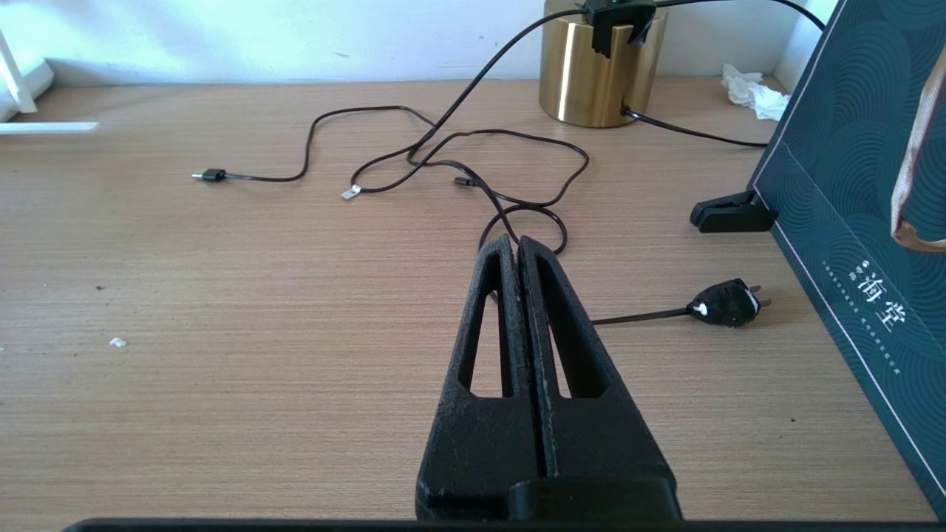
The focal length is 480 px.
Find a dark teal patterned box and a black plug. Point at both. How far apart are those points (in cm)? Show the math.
Dark teal patterned box: at (848, 178), depth ≈ 30.5 cm
Black plug: at (727, 305), depth ≈ 32.1 cm
Offset across the image ≈ 11.0 cm
Depth offset = 32.1 - 30.5 = 1.6 cm
Straight-line distance = sqrt(offset across the image^2 + depth offset^2) = sqrt(11.0^2 + 1.6^2) = 11.1 cm
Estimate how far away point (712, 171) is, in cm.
44.3
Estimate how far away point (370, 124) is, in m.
0.509
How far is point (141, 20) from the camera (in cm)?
52.4
